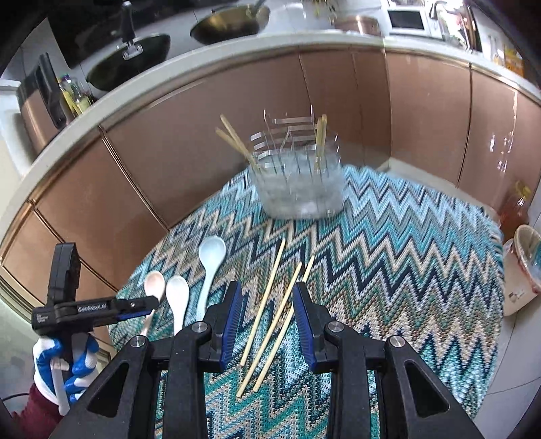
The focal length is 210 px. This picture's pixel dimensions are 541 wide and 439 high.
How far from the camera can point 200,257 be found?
33.0cm

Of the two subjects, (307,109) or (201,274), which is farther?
(307,109)

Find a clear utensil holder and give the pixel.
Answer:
(298, 182)

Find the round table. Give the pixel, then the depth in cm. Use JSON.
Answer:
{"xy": [423, 263], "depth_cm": 22.3}

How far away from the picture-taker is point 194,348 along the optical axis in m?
0.068

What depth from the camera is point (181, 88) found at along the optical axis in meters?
0.348

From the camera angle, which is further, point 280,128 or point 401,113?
point 401,113

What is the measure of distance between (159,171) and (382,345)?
0.507 metres

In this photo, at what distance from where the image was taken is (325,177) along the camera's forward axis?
275 mm

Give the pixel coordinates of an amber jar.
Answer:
(514,209)

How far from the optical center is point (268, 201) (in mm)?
335

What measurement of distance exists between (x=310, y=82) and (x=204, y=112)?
35.4 cm

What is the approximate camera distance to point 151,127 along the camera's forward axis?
0.360 metres

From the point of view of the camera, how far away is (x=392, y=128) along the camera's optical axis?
0.880 metres

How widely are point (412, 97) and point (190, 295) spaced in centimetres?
117.4

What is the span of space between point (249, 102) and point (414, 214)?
0.458m

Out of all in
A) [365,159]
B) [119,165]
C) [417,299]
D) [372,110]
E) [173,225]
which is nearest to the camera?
[417,299]

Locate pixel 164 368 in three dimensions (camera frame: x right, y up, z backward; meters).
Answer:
(-0.041, -0.054, -0.063)

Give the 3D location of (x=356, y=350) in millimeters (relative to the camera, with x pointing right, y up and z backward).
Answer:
(31, -41, -61)

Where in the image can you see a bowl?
(527, 257)

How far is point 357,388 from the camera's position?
44mm
